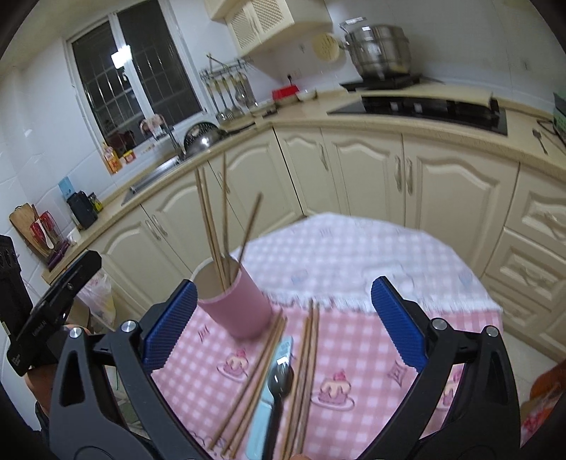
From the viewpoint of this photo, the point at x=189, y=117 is 1494mm away.
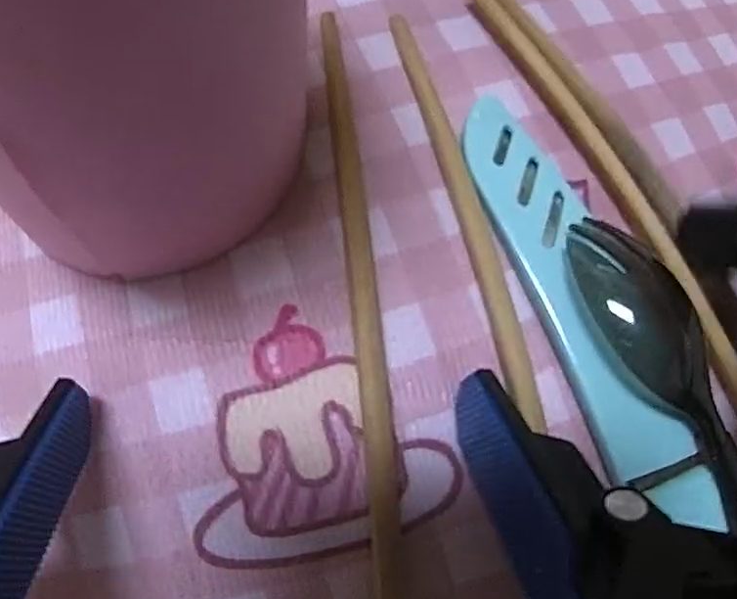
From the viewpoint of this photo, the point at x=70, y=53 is 59mm away.
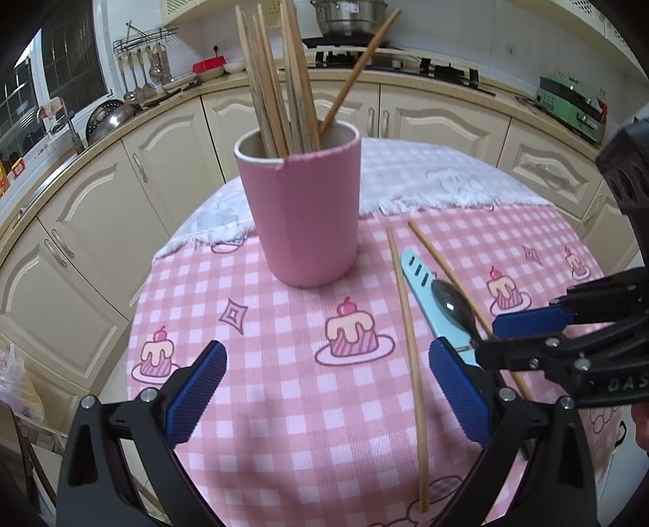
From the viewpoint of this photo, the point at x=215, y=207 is 276mm away.
